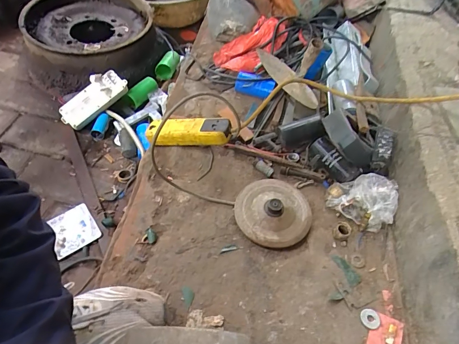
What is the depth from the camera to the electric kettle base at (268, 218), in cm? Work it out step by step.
Edges: (234, 213), (312, 213)
Actual size across the view ≈ 14.8 cm
Size in the image = 312 - 234 = 78 px
Focal length ≈ 330 px
Distance = focal length · actual size / size in the image = 330 · 14.8 / 78 = 62.6 cm
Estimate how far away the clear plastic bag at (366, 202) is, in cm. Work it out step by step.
Edges: (325, 201), (398, 201)
Actual size across the view ≈ 13.9 cm
Size in the image = 398 - 325 = 73 px
Distance = focal length · actual size / size in the image = 330 · 13.9 / 73 = 62.8 cm
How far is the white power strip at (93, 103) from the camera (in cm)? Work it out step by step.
Edges: (62, 122), (118, 75)
Actual size across the view ≈ 20.7 cm
Size in the image = √((118 - 62)² + (122 - 75)²) = 73 px
Distance = focal length · actual size / size in the image = 330 · 20.7 / 73 = 93.6 cm
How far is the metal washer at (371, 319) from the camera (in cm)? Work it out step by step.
Edges: (370, 308), (370, 329)
Actual size across the view ≈ 3.4 cm
Size in the image = 329 - 308 = 21 px
Distance = focal length · actual size / size in the image = 330 · 3.4 / 21 = 53.4 cm
